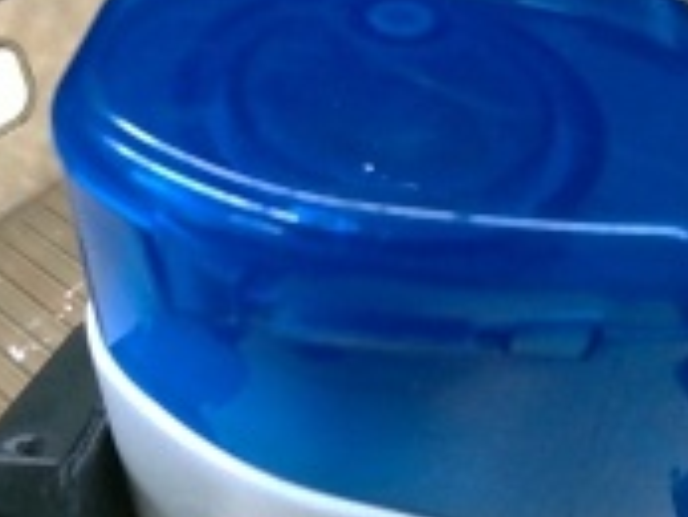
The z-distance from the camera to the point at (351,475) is 62 millimetres.
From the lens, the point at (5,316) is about 278 millimetres away.
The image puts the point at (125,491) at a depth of 80 millimetres.
